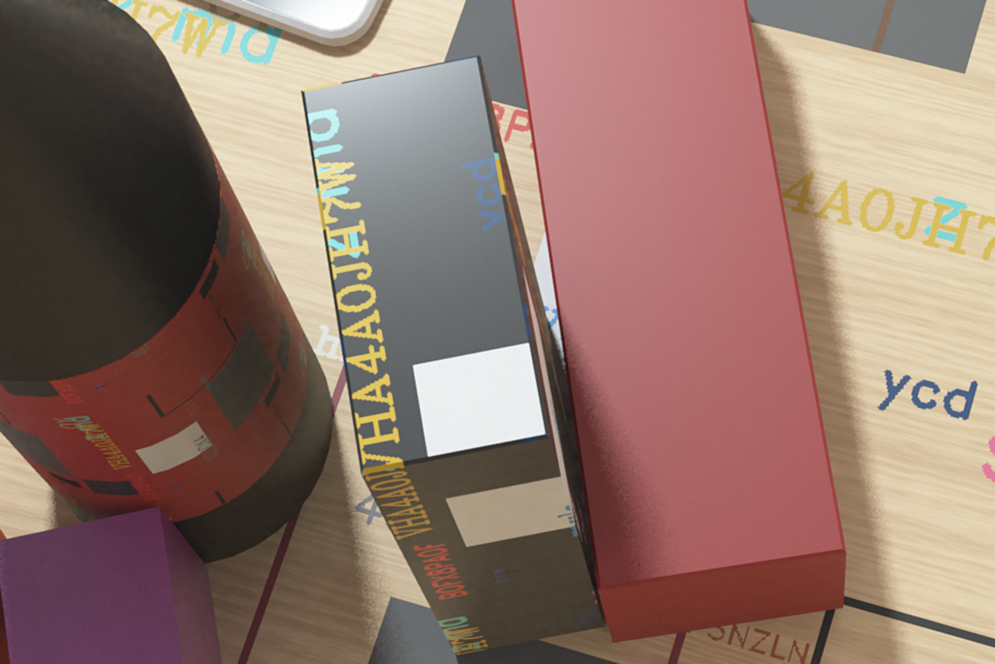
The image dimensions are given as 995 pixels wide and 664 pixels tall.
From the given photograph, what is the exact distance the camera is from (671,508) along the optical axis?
0.65m

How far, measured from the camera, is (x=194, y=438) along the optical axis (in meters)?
0.64

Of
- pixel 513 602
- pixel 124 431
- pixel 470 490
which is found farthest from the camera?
pixel 513 602

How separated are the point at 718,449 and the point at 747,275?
45 millimetres

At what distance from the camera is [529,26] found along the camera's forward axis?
69.9 cm

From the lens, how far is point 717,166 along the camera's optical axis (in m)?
0.68

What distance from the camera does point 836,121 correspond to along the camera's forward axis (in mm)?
742

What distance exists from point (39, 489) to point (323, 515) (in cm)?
7.7

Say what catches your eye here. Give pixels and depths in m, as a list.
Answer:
- box (450, 354): 0.558 m

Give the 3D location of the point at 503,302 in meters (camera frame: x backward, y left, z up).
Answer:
(-0.561, -0.001, 0.006)

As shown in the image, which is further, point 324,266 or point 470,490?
point 324,266

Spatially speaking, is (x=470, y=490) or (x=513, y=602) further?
(x=513, y=602)

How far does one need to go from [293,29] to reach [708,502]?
0.20m

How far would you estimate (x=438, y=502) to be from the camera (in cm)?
57.9

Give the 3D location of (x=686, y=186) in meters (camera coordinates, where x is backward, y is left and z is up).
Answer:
(-0.680, -0.047, 0.036)

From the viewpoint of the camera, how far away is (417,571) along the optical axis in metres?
0.62

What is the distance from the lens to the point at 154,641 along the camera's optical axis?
653 millimetres

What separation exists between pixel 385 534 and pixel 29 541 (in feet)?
0.32
